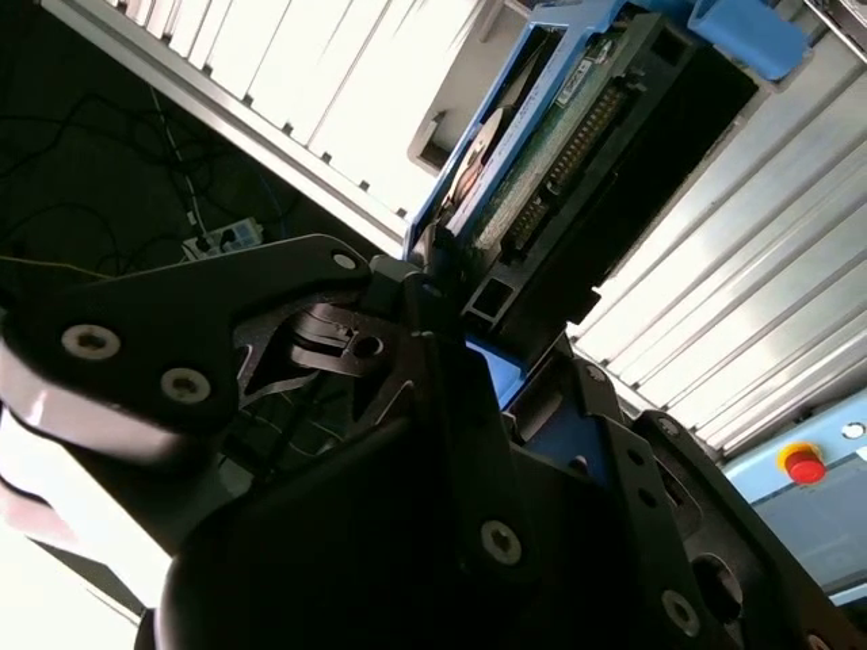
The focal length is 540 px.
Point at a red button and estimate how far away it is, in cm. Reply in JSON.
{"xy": [805, 466], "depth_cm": 46.8}
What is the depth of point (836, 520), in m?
0.518
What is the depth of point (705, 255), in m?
0.449
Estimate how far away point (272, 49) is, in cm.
42.5
